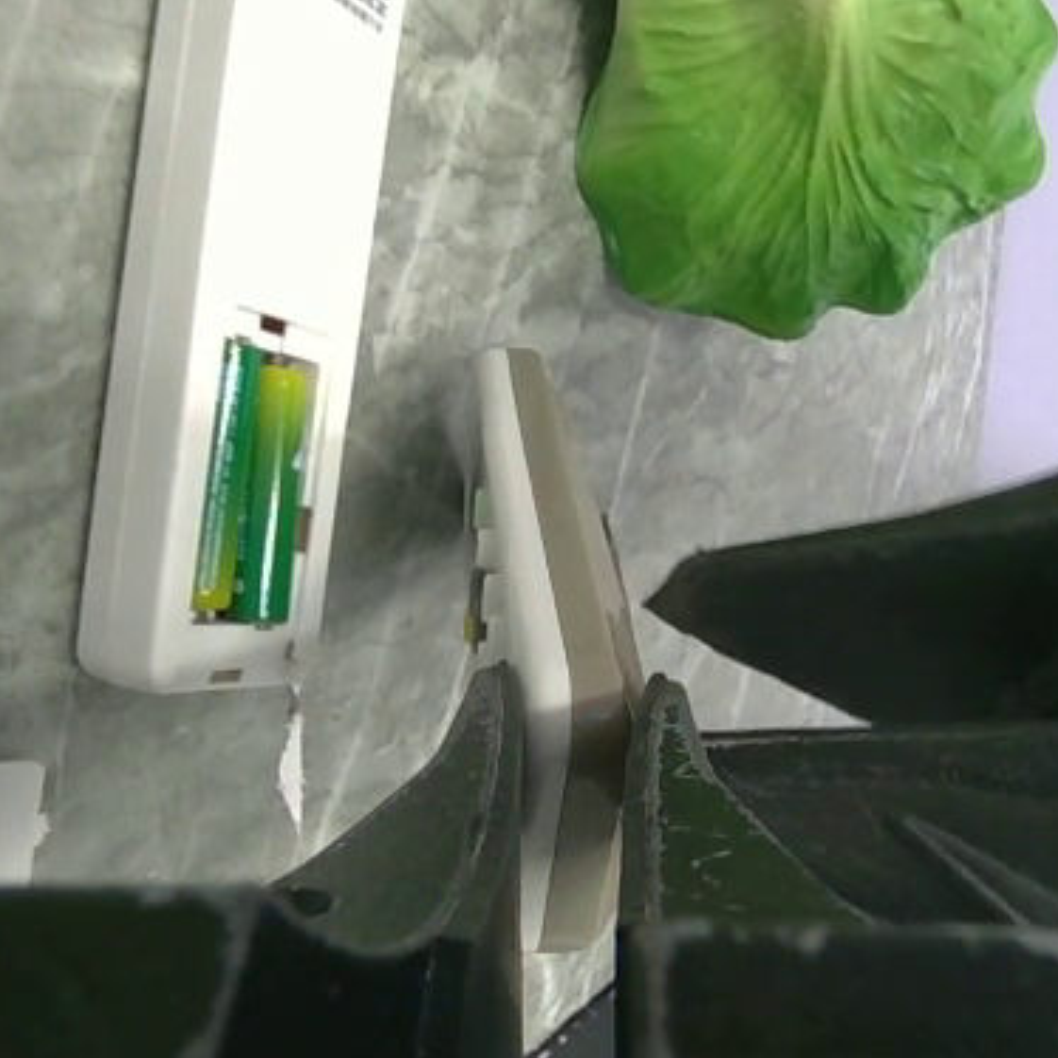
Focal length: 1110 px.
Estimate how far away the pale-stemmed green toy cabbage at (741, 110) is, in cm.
27.9
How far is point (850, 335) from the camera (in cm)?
47.8
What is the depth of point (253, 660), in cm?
18.6
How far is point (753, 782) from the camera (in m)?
0.150
